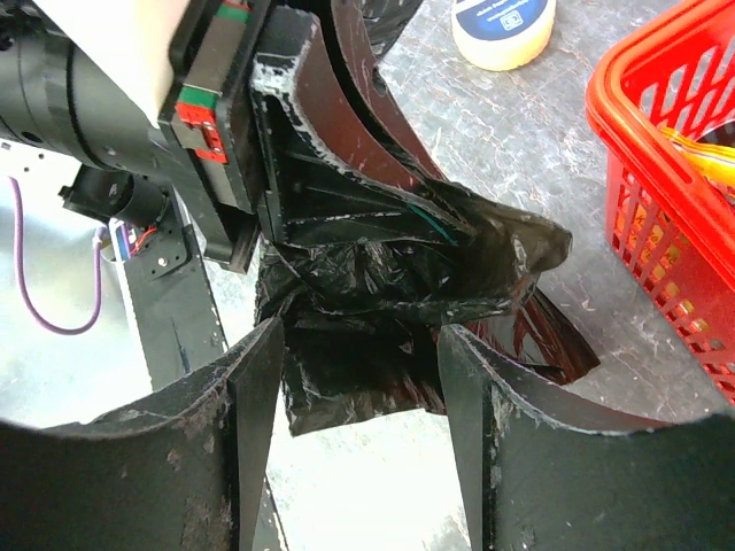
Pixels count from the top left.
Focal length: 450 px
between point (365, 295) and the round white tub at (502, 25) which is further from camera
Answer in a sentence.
In terms of distance to the camera, between point (365, 295) and the round white tub at (502, 25) the larger belongs to the round white tub at (502, 25).
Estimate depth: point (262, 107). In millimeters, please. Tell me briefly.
The range from the camera to point (262, 107) is 103 mm.
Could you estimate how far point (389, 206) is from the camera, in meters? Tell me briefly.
Point (389, 206) has a depth from the camera of 0.168 m.
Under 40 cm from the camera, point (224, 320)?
no
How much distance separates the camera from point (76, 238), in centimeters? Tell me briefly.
Point (76, 238) lies at roughly 65.8 cm from the camera.
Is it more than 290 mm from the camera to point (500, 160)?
yes
